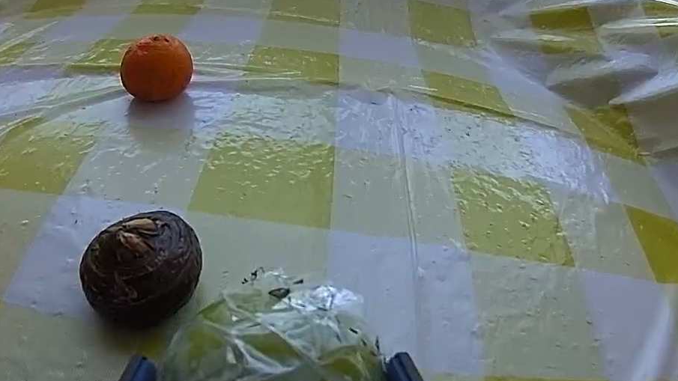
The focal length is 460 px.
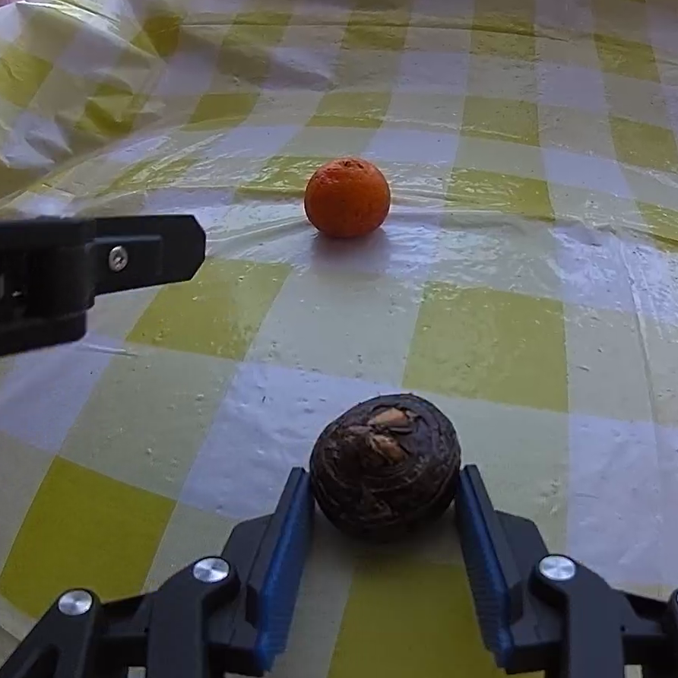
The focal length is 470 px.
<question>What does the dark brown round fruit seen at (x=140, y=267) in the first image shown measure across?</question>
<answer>I'd put it at 40 mm.</answer>
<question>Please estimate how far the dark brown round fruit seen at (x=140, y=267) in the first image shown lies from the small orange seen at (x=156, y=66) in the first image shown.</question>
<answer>Roughly 129 mm.</answer>
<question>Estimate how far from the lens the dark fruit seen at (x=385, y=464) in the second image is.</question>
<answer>Roughly 109 mm from the viewpoint.</answer>
